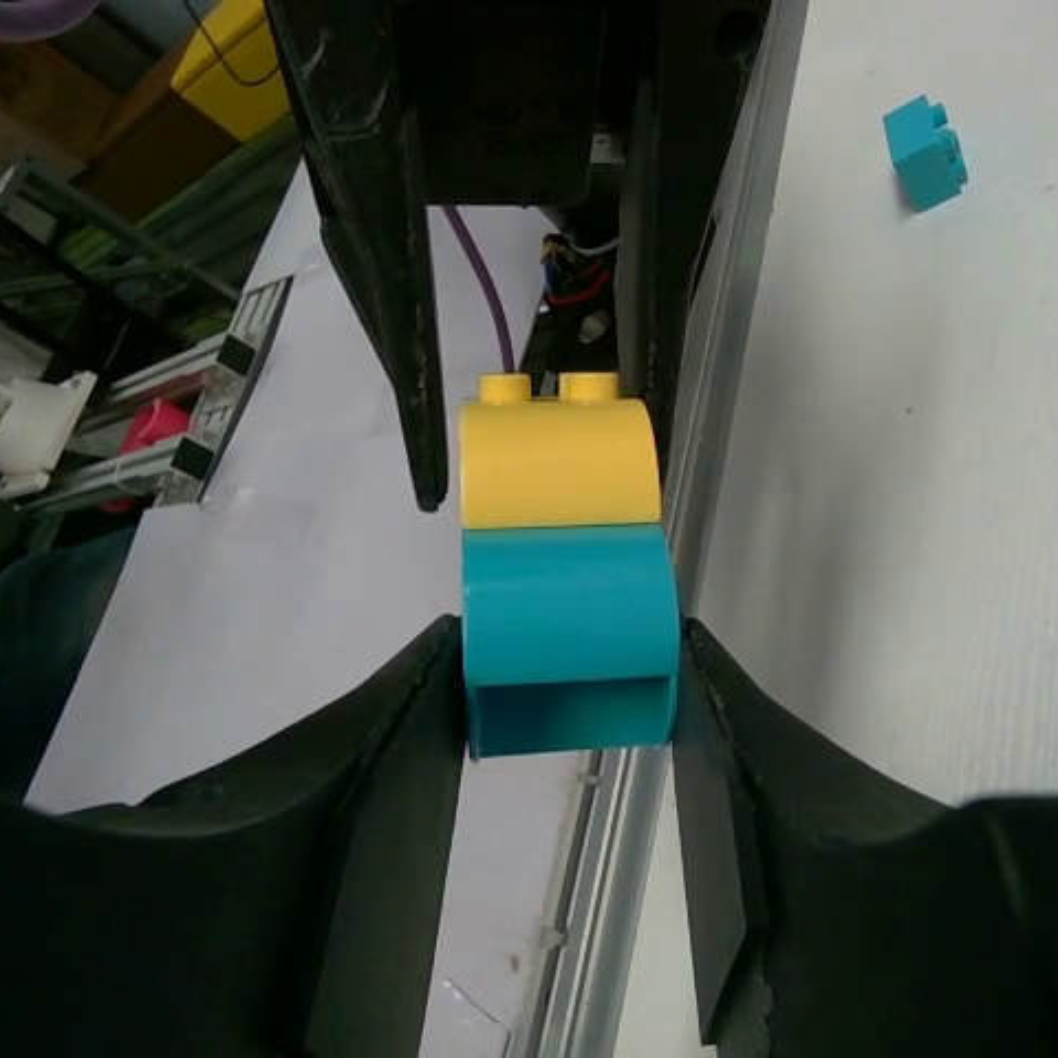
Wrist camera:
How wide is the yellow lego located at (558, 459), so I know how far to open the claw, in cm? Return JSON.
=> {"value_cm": 3.1}
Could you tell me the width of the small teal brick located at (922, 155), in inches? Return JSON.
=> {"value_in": 1.1}
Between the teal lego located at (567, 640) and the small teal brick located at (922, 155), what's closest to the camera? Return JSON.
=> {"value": "teal lego"}
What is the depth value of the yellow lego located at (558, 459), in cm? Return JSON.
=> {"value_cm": 14.0}
